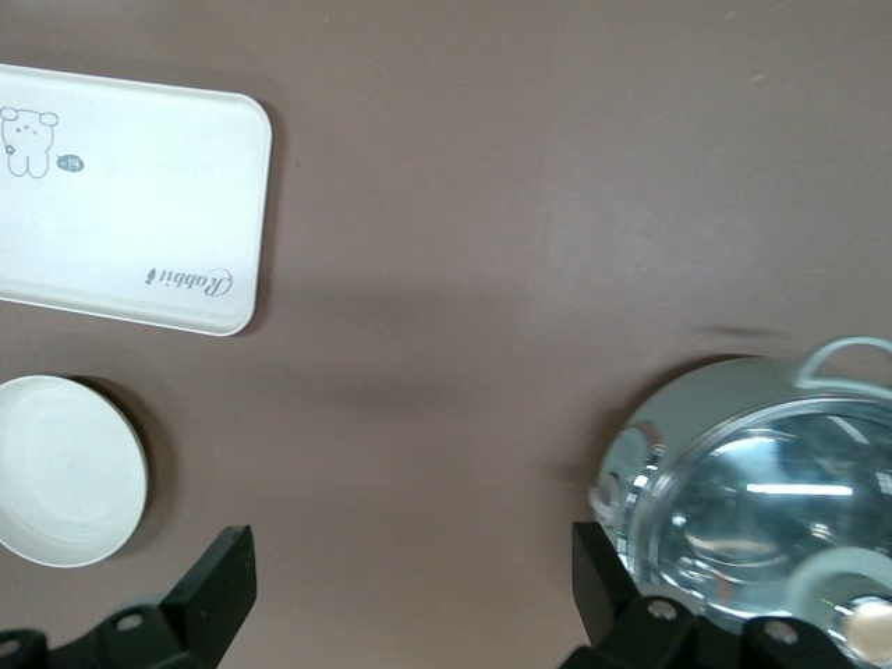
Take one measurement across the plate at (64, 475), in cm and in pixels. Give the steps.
Physical size ≈ 18.8 cm
Opposite edges: (74, 382), (74, 566)
Size in pixels = 566 − 382 = 184 px
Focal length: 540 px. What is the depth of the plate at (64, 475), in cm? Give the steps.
Distance from the camera = focal length × physical size / size in pixels = 540 × 18.8 / 184 = 55.2 cm
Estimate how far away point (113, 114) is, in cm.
49.7
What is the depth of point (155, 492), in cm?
54.8
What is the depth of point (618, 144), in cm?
45.2
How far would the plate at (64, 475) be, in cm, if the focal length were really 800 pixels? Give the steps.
Distance from the camera = focal length × physical size / size in pixels = 800 × 18.8 / 184 = 81.7 cm
